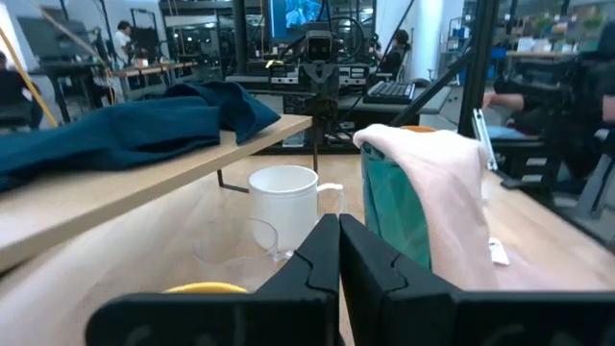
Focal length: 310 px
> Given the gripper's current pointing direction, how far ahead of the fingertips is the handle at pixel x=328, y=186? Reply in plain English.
Depth-wise, along the approach, the handle at pixel x=328, y=186 lies in front of the fingers by 271 mm.
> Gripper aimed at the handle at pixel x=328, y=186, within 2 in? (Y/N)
N
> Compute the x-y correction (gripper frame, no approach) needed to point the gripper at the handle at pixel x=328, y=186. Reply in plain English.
The in-plane displacement from the gripper axis to the handle at pixel x=328, y=186 amounts to 12 mm right and 91 mm down.
